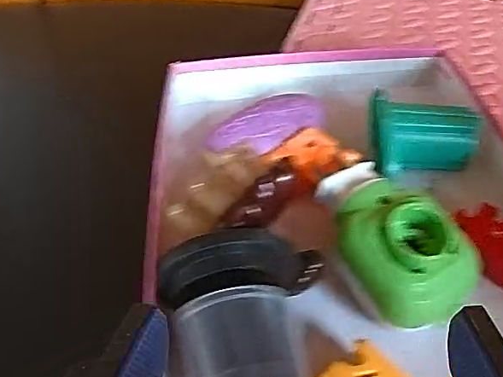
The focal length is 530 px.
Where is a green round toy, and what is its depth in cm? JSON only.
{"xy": [409, 261], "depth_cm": 19.9}
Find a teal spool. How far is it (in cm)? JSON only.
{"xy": [424, 137], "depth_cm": 27.4}
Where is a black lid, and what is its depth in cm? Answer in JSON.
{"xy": [228, 266], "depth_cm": 18.7}
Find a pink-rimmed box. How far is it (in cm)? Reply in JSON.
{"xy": [312, 65], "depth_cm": 33.8}
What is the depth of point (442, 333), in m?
0.218
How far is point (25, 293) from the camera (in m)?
0.259
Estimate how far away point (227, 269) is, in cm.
18.7
